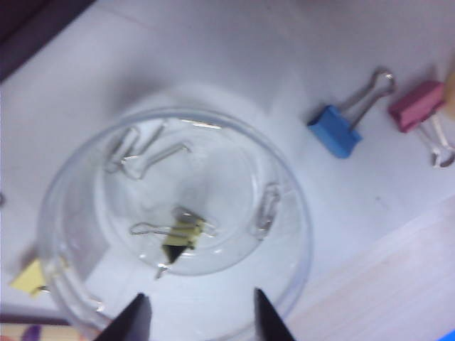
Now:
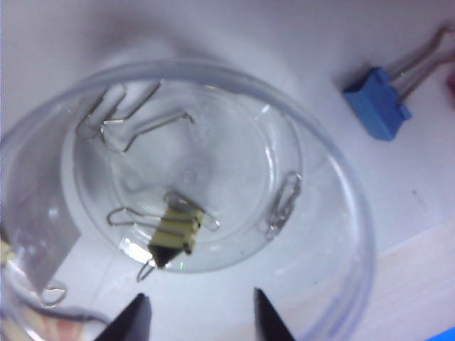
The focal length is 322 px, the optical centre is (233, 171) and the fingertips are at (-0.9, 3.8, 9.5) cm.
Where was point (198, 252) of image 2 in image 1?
[203, 255]
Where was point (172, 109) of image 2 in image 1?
[174, 144]
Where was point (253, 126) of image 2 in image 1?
[237, 151]
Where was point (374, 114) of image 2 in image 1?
[331, 139]
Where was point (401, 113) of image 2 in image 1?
[353, 137]
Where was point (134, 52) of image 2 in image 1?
[143, 105]
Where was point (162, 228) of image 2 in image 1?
[171, 233]
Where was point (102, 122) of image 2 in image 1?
[123, 158]
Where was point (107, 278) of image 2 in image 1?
[131, 279]
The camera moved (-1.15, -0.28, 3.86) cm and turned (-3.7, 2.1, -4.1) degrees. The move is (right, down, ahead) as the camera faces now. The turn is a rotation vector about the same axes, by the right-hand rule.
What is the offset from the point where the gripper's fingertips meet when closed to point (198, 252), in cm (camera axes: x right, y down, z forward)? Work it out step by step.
Same point in image 1: (203, 255)
Lens distortion: small
Without the rotation = (203, 255) rotated by (3.7, -2.1, 4.1) degrees = (186, 231)
Shift in y = 231 − 252 = -21 px
Pixels from centre = 231 − 171 = 60 px
Depth = (focal length × move down − pixels from centre × move ahead) ÷ shift = (322 × (-0.28) − 60 × 3.86) ÷ (-21) = (-90.16 − 231.6) ÷ (-21) = -321.76 ÷ (-21) = 15.3 cm
Right of the camera = (x − centre x) × depth ÷ focal length = (198 − 233) × 15.3 ÷ 322 = -1.7 cm
Down from the camera = (y − centre y) × depth ÷ focal length = (252 − 171) × 15.3 ÷ 322 = 3.8 cm
From the fingertips = (right, down, depth) − fingertips = (-1.7, 3.8, 15.3) − (-0.9, 3.8, 9.5) = (-0.8, 0.0, 5.8) cm
Between the fingers? no
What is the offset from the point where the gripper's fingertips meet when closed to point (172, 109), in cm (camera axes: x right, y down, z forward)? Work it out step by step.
Same point in image 1: (174, 144)
Lens distortion: small
Without the rotation = (174, 144) rotated by (3.7, -2.1, 4.1) degrees = (164, 118)
Shift in y = 118 − 109 = 9 px, too small to triangulate
Depth ≈ 13.1 cm
Right of the camera = (x − centre x) × depth ÷ focal length = (172 − 233) × 13.1 ÷ 322 = -2.5 cm
Down from the camera = (y − centre y) × depth ÷ focal length = (109 − 171) × 13.1 ÷ 322 = -2.5 cm
From the fingertips = (right, down, depth) − fingertips = (-2.5, -2.5, 13.1) − (-0.9, 3.8, 9.5) = (-1.6, -6.3, 3.6) cm
Between the fingers? no
